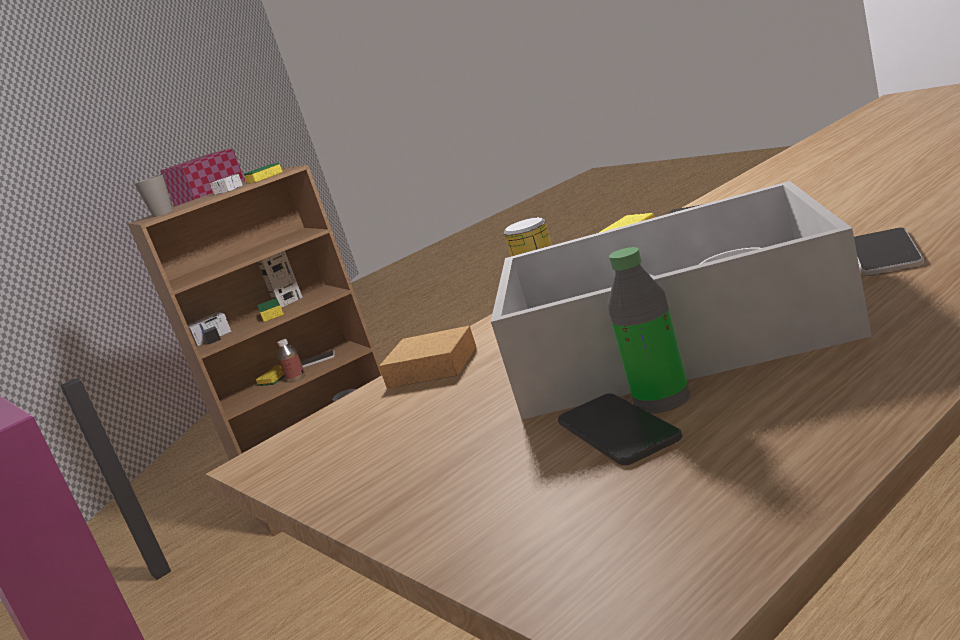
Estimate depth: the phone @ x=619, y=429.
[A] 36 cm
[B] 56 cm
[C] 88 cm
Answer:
[C] 88 cm
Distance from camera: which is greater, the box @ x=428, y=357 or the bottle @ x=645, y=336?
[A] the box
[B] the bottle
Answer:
[A] the box
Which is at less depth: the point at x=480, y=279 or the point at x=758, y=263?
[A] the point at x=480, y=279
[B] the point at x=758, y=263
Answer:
[B] the point at x=758, y=263
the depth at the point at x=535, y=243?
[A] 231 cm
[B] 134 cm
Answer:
[B] 134 cm
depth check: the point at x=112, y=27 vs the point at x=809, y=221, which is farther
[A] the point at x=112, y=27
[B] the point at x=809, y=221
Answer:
[A] the point at x=112, y=27
